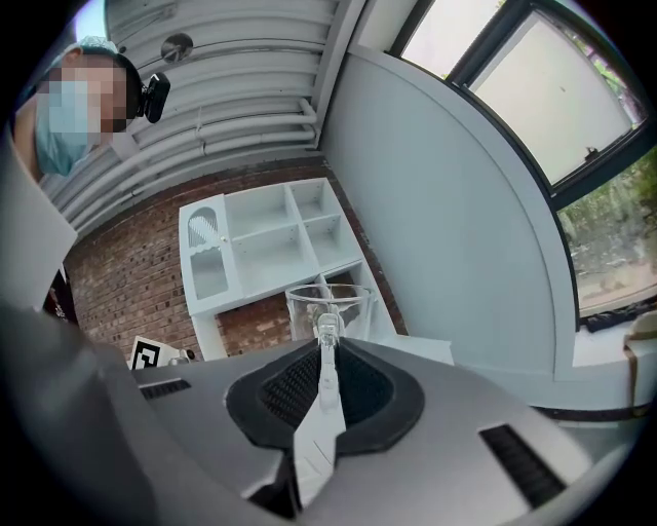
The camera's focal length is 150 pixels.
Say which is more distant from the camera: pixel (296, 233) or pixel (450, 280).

Pixel (296, 233)

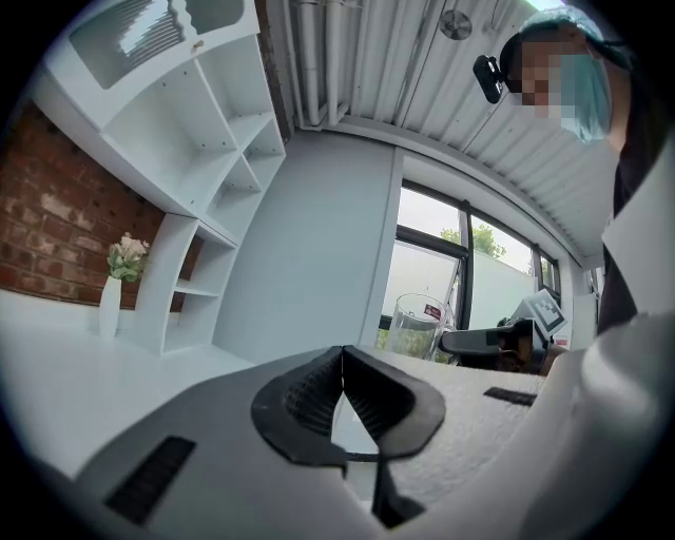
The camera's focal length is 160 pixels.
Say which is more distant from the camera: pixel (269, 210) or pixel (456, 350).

Pixel (269, 210)

